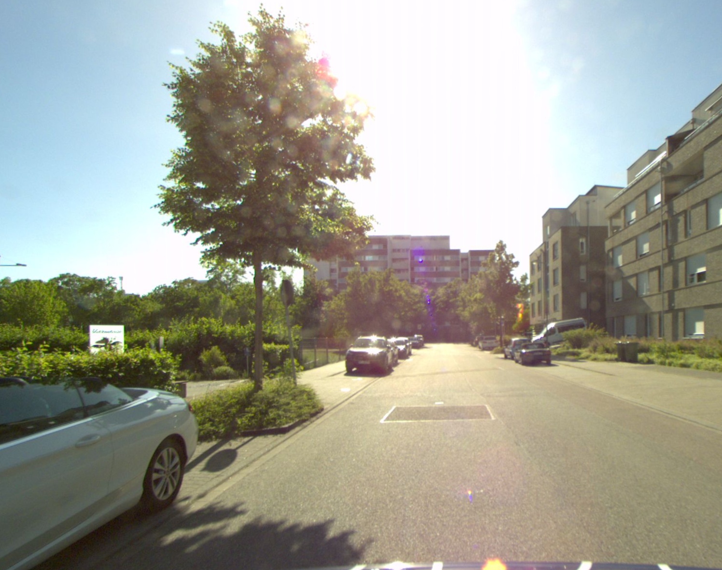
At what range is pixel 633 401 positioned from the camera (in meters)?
10.1

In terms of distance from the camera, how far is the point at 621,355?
2072 cm

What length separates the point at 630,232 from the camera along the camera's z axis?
31.8 m

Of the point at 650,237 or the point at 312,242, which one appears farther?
the point at 650,237

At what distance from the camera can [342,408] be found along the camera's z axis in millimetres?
10901

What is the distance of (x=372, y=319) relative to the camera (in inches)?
1811

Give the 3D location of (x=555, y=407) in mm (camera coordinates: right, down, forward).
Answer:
(4681, 2916, 9666)

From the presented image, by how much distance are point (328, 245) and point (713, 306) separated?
23548mm

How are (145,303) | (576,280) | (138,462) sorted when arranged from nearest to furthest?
1. (138,462)
2. (576,280)
3. (145,303)

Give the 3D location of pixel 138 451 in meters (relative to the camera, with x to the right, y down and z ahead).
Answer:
(-1.84, 1.43, 3.95)

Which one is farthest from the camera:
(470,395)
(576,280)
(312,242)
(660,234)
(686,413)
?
(576,280)

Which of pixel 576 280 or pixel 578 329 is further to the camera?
pixel 576 280

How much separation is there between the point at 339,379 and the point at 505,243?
27606 millimetres

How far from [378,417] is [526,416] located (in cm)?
318

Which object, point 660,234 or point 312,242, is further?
point 660,234

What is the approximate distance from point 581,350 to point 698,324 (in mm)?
9911

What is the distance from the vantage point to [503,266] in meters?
37.4

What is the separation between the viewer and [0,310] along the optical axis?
77.7 metres

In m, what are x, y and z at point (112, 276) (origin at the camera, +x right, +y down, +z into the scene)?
(-39.29, -0.78, 80.82)

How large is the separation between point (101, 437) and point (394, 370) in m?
19.1

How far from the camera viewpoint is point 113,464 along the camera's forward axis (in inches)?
144

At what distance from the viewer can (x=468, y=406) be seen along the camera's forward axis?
10280mm

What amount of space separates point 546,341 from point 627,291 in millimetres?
8541
